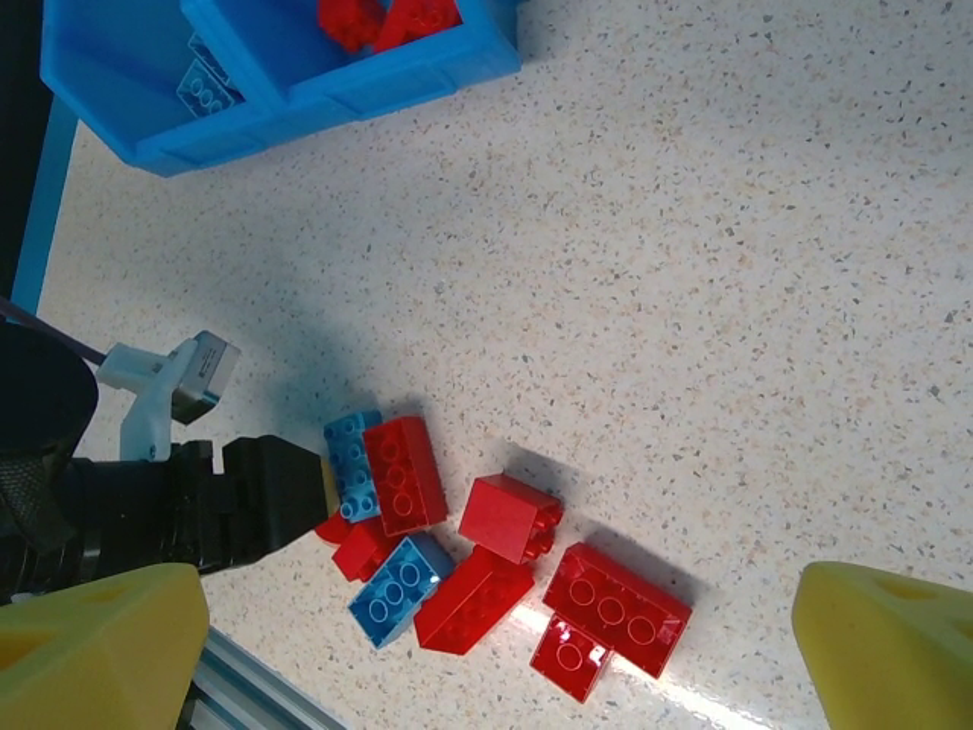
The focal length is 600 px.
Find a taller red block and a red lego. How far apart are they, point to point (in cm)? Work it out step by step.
Taller red block: at (397, 444), depth ≈ 34.5 cm
Red lego: at (511, 517), depth ≈ 29.9 cm
Difference across the image ≈ 7.1 cm
Depth difference = 34.5 − 29.9 = 4.6 cm
Straight-line distance = √(difference across the image² + depth difference²) = √(7.1² + 4.6²) = 8.5 cm
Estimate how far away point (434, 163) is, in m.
0.374
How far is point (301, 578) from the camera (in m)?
0.401
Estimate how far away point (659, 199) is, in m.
0.307
